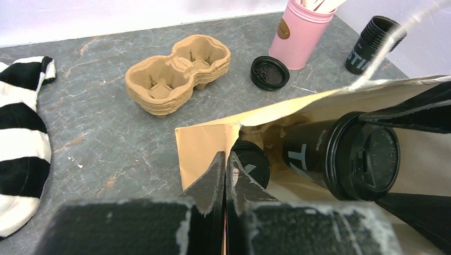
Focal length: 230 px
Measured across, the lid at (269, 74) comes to 9.1 cm.
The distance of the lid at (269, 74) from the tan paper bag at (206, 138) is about 41.6 cm.
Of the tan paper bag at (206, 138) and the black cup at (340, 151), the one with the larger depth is the black cup.
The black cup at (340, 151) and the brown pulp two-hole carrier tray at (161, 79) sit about 36.0 cm from each other.
